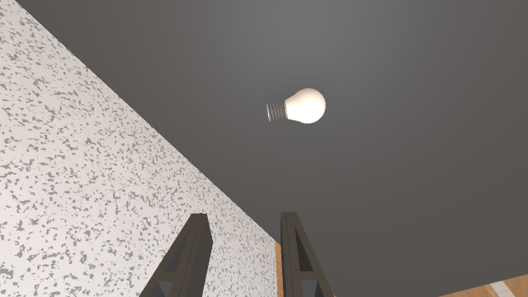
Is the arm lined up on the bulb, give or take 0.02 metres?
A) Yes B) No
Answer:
B
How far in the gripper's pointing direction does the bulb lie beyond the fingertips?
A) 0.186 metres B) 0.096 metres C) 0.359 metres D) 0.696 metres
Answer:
B
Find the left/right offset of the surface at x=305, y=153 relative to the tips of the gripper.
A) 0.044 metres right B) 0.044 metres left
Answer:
A
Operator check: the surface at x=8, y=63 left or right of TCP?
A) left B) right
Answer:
A
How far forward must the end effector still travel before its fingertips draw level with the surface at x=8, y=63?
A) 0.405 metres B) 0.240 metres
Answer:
B
